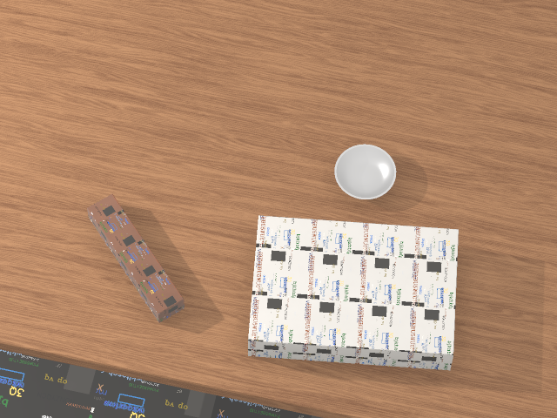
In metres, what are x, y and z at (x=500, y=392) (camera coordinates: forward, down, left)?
(3.266, 0.270, -0.328)

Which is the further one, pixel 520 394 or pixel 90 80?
pixel 90 80

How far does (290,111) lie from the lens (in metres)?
3.464

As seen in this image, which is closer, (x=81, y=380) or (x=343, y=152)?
(x=343, y=152)

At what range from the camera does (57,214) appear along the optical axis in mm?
3383

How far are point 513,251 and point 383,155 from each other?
0.249 meters

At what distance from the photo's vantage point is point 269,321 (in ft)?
10.642

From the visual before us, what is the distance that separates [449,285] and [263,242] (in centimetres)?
28.3

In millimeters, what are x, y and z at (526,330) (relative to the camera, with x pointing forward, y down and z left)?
(3309, 181, -370)

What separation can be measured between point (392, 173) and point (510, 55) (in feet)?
0.963

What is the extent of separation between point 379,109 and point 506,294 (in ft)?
1.200

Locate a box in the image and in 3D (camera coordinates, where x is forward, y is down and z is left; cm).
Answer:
[354,293], at (326.5, 12.4, -11.2)

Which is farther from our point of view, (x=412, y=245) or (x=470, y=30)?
(x=470, y=30)

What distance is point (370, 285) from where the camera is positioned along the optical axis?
327.1 centimetres

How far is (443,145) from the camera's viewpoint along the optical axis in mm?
3441

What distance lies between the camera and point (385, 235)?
3.306m

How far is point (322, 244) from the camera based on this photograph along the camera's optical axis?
3.298m

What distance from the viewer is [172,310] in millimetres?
3297
